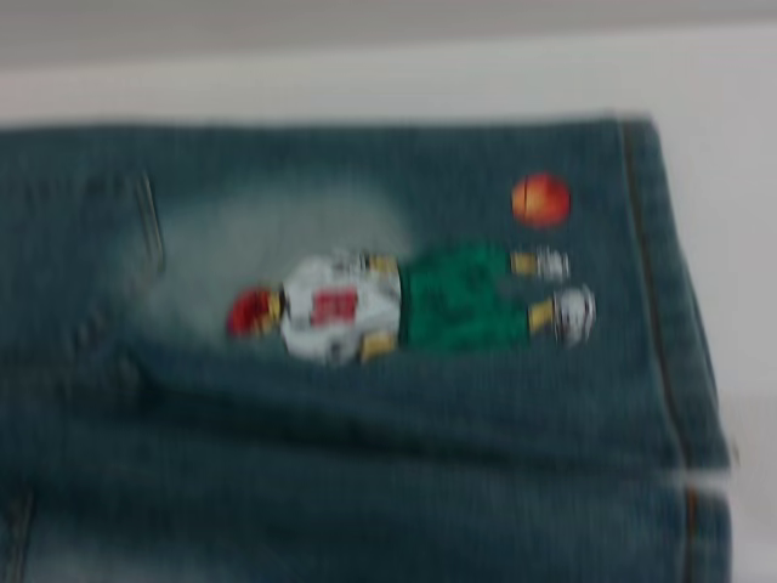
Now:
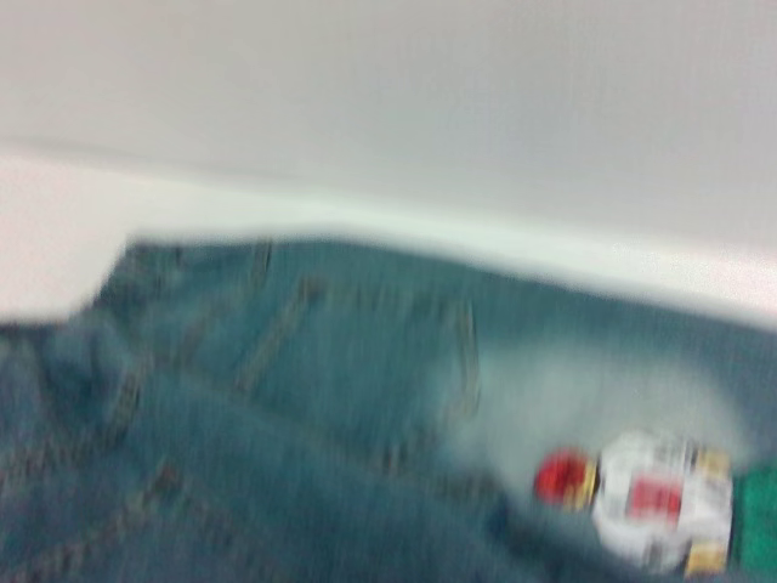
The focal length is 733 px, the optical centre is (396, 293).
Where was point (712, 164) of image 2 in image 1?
out of view
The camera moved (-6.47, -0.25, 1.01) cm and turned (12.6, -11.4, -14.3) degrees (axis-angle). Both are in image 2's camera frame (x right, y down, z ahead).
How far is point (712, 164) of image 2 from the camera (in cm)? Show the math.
In image 1: out of view, so can't triangulate
Estimated depth ≈ 37.9 cm
